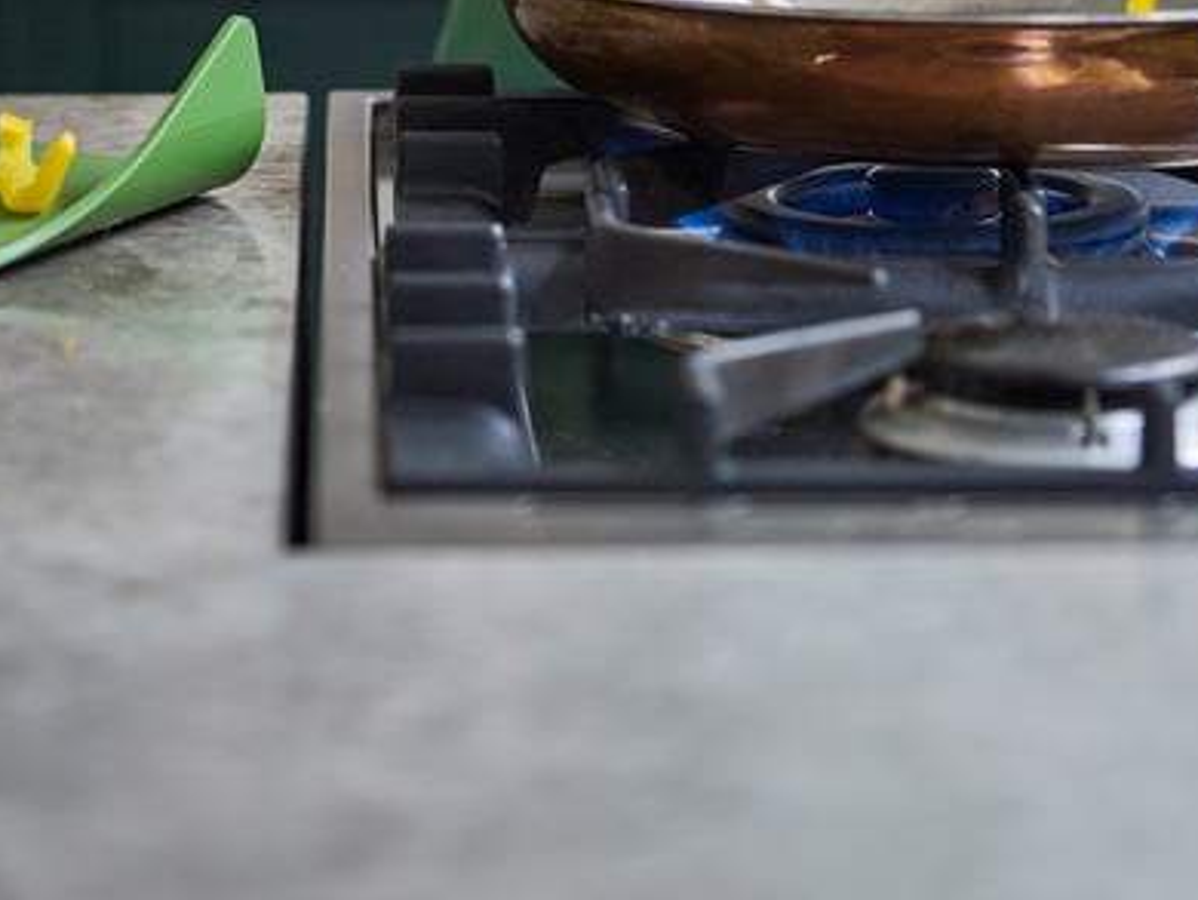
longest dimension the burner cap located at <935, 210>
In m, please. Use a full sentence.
The span of the burner cap located at <935, 210> along its longest direction is 0.14 m.

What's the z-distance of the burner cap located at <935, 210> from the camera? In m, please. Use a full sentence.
The camera is separated from the burner cap located at <935, 210> by 1.49 m.

